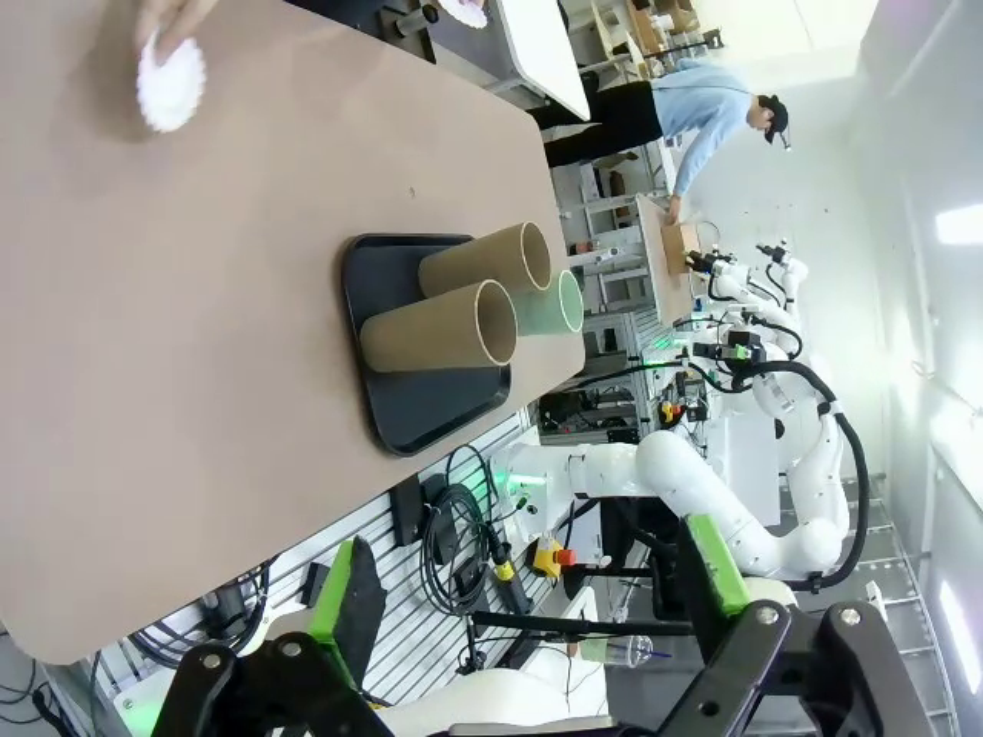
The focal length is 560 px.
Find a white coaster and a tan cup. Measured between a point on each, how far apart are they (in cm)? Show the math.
White coaster: pixel (169, 91), depth: about 36.6 cm
Tan cup: pixel (463, 329), depth: about 52.5 cm
Gap in the image plane: about 30.8 cm
Depth gap = 52.5 - 36.6 = 15.9 cm
Distance = sqrt(gap in the image plane^2 + depth gap^2) = sqrt(30.8^2 + 15.9^2) = 34.7 cm
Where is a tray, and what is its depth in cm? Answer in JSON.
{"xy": [418, 407], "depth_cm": 69.0}
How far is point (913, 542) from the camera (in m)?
3.551
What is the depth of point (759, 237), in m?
4.587
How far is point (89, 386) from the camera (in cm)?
33.7
